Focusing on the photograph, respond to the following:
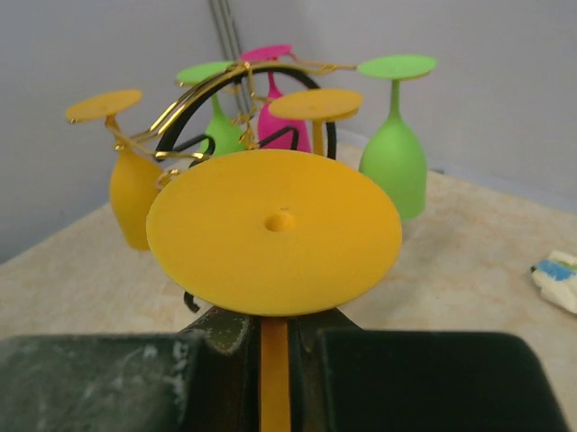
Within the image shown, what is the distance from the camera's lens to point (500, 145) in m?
0.557

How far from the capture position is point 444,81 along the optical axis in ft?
1.857

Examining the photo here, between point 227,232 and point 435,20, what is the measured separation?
57.1 centimetres

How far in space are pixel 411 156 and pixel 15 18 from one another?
2.244 feet

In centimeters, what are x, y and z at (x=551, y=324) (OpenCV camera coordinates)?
(29.5, 11.9, 39.1)

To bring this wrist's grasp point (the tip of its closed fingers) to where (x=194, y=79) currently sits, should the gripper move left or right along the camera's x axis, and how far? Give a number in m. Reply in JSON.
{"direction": "left", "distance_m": 0.103}

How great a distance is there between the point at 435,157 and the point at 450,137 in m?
0.052

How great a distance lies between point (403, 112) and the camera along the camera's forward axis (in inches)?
25.79

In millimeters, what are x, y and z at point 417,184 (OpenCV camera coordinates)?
(146, -39, 398)

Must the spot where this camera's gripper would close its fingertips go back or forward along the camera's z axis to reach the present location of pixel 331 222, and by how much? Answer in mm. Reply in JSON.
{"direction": "back", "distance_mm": 41}

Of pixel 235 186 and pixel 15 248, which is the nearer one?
pixel 235 186

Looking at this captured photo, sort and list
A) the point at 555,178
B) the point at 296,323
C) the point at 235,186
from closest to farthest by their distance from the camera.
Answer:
the point at 296,323, the point at 235,186, the point at 555,178

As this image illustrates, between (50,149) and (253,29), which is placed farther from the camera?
(253,29)

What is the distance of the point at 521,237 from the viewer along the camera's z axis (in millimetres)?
490

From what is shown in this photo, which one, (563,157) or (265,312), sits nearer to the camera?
(265,312)

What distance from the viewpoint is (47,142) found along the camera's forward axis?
68.5 centimetres

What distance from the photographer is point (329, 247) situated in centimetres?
10.1

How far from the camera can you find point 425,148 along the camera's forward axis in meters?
0.663

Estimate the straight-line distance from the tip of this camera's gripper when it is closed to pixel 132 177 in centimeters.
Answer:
28.7

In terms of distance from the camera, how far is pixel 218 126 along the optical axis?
1.446 ft

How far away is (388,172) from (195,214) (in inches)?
12.48

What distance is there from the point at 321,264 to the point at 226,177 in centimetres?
4.7

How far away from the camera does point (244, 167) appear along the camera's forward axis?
0.412ft

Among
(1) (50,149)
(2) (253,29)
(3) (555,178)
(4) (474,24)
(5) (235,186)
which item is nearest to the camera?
(5) (235,186)

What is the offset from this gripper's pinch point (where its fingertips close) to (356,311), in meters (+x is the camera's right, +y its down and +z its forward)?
(0.090, 0.098, 0.298)

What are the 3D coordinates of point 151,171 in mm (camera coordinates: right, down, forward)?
(-149, -52, 385)

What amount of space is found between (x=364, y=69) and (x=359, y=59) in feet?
1.107
